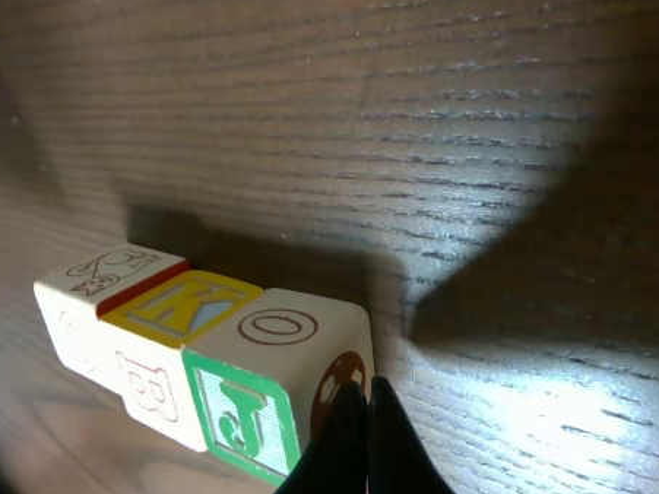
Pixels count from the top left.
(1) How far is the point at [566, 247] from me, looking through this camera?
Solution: roughly 7.6 centimetres
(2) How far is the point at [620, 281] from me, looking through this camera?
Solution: roughly 7.3 centimetres
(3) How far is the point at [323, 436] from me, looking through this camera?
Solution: roughly 7.0 centimetres
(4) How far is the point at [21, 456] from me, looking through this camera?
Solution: roughly 34.3 centimetres
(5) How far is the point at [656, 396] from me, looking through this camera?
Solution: roughly 7.6 centimetres
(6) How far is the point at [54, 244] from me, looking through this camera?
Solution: roughly 18.2 centimetres
